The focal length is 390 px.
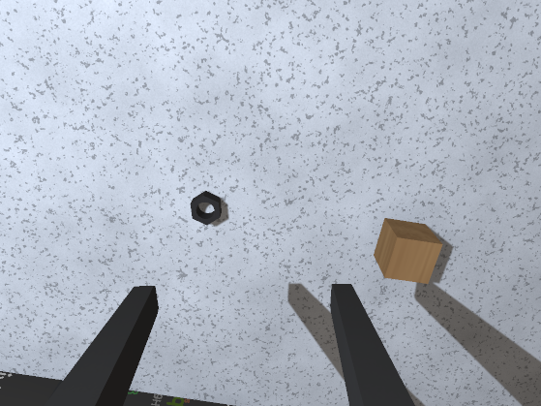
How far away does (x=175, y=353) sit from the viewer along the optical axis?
276 mm

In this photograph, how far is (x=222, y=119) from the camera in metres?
0.214

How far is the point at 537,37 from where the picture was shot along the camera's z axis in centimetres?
19.8

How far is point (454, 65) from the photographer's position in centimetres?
20.3

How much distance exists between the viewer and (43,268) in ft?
0.819

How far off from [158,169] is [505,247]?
0.218m

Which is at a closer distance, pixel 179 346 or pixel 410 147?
pixel 410 147

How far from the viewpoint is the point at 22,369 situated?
11.06 inches

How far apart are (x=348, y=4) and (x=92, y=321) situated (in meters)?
0.247

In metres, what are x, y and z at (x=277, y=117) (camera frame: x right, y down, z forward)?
(0.004, -0.046, 0.214)

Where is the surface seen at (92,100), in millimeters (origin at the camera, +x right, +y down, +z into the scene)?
(-94, -54, 211)

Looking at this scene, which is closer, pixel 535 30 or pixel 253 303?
pixel 535 30

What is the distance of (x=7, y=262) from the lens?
24.8cm

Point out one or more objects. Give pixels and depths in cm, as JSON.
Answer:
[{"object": "nut", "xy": [201, 214], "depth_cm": 23.1}, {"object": "cube", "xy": [406, 251], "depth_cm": 21.6}]

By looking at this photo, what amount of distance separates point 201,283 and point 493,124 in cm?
19.6

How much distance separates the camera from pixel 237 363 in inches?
11.00

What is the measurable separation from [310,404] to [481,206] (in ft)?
0.617
